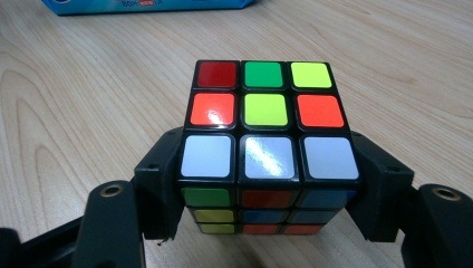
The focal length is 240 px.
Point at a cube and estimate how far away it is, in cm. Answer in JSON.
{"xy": [266, 139], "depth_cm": 7.1}
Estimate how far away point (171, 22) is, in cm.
22.1
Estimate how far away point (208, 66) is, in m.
0.086
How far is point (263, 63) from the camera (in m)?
0.087
